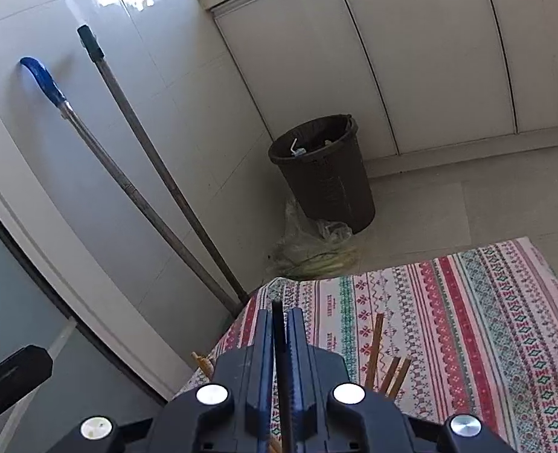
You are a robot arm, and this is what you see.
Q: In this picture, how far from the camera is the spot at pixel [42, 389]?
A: 36.1 cm
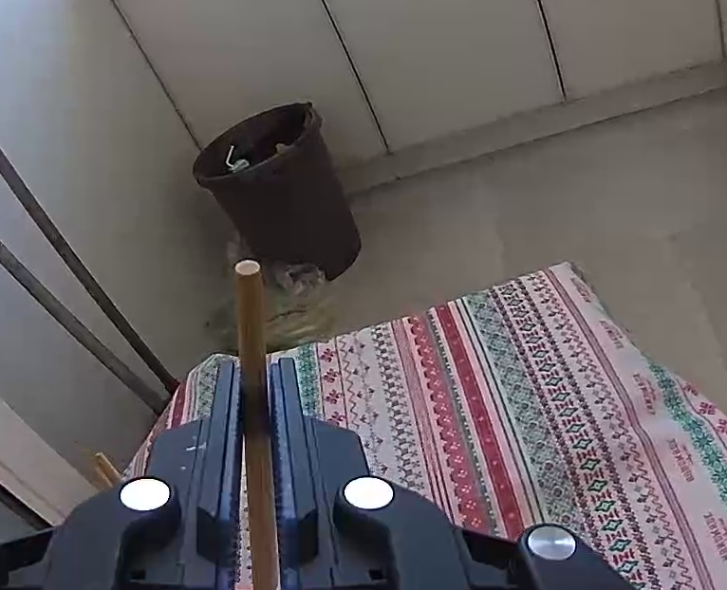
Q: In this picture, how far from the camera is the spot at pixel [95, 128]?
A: 92.3 cm
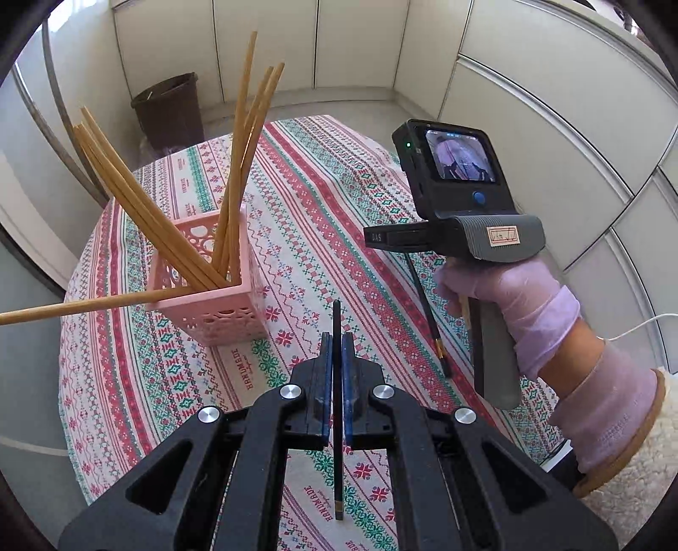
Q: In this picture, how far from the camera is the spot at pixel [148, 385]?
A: 19.5 cm
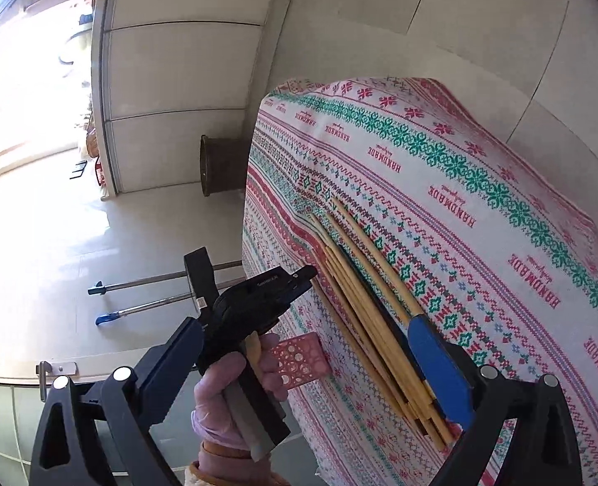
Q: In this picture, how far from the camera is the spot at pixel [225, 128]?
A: 107.8 cm
